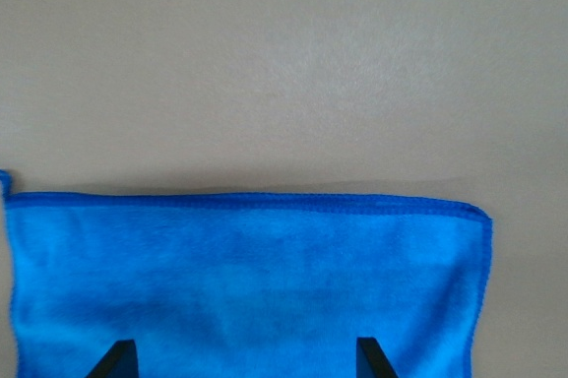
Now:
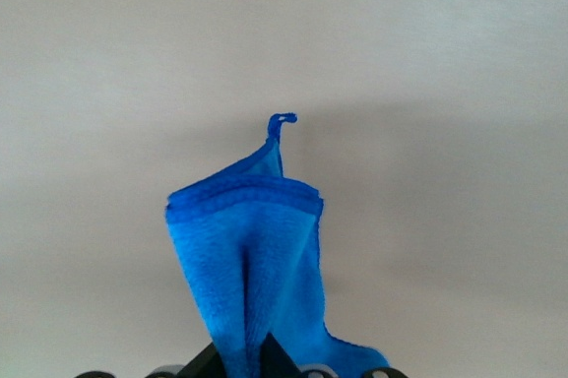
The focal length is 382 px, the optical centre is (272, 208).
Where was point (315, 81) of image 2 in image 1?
[2, 63]
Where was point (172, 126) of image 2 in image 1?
out of view
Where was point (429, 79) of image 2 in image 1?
[154, 69]
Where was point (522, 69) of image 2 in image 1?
[260, 63]
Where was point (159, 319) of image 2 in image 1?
out of view
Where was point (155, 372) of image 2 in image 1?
on the gripper
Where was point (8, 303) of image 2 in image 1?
out of view
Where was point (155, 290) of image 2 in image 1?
out of view
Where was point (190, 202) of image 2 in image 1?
moved
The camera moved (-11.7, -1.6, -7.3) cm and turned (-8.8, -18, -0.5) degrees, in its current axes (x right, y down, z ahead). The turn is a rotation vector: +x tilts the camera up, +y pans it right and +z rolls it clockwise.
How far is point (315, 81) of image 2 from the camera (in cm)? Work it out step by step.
Match in image 1: (2, 63)
Lens distortion: small
With the camera's turn undone = (2, 63) rotated by (8.8, 18, 0.5) degrees = (144, 18)
Disparity in x = 144 - 315 = -171 px
Pixels from centre = 144 - 272 = -128 px
Depth = (focal length · move right - pixels from centre · move ahead) / disparity = (382 · (-11.7) - (-128) · (-7.3)) / (-171) = (-4469.4 - 934.4) / (-171) = -5403.8 / (-171) = 31.6 cm
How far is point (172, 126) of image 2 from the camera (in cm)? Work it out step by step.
Match in image 1: out of view, so can't triangulate
Depth by eye ≈ 36.7 cm
